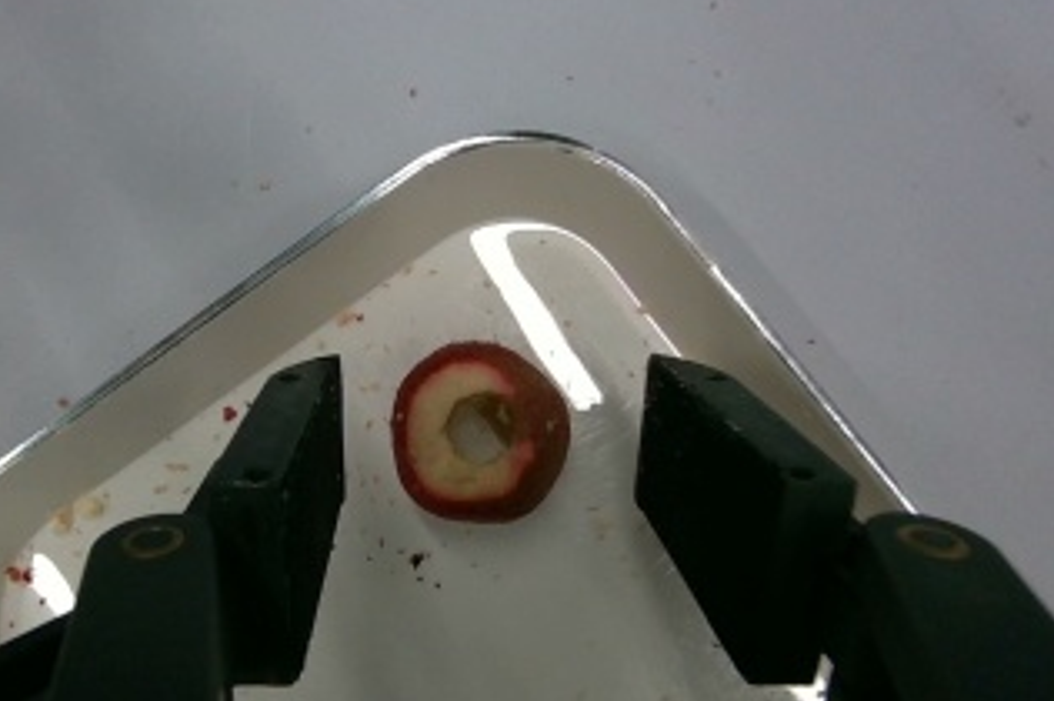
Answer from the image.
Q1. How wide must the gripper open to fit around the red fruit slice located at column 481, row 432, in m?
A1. 0.027

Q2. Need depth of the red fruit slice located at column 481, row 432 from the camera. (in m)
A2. 0.113

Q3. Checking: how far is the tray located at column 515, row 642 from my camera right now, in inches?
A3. 4.8

